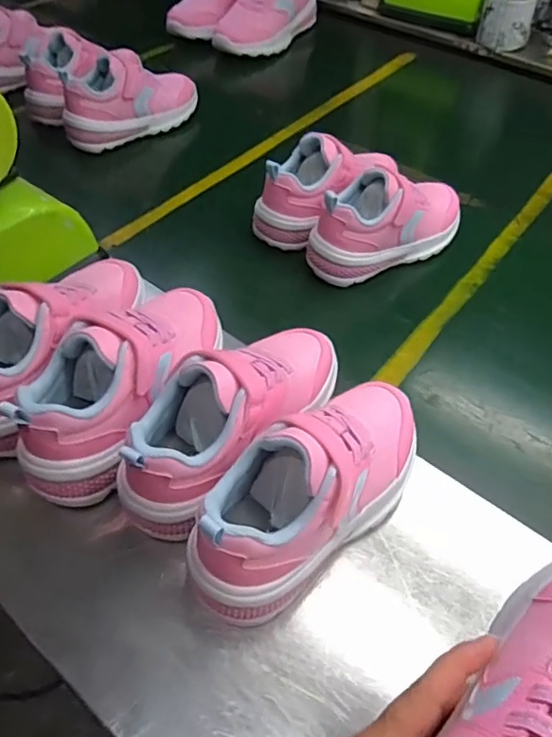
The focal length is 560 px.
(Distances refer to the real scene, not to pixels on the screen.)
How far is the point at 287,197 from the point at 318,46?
0.677 m

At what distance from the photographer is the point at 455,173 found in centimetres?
111.9

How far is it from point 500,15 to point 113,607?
3.300 ft

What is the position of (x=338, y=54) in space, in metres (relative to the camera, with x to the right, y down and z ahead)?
(0.125, -0.626, 1.092)

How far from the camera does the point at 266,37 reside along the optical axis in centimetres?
92.0

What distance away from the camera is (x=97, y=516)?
40.2 centimetres

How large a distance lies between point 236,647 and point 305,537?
87mm

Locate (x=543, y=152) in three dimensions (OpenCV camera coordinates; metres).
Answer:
(0.511, -0.412, 1.040)

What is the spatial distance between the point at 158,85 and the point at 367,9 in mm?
514

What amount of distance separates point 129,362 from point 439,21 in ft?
3.076

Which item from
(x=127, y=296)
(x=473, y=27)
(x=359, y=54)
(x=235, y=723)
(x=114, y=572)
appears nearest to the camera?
(x=235, y=723)

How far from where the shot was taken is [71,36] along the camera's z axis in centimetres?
76.8

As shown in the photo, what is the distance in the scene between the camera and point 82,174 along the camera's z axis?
2.524ft

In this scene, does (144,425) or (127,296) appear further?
(127,296)

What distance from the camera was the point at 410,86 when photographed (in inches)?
41.91

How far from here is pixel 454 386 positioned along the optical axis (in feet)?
1.677

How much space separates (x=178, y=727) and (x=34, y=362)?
25.0 centimetres

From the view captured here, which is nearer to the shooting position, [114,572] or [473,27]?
[114,572]

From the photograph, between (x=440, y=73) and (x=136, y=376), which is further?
(x=440, y=73)

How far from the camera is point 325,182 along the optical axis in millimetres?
582

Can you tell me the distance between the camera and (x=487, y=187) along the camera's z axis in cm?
111.3

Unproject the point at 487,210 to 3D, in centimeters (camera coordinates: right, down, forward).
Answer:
(43.2, -32.2, 111.9)

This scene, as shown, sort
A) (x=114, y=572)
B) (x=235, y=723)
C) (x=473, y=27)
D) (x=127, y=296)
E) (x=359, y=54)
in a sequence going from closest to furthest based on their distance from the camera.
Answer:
1. (x=235, y=723)
2. (x=114, y=572)
3. (x=127, y=296)
4. (x=473, y=27)
5. (x=359, y=54)
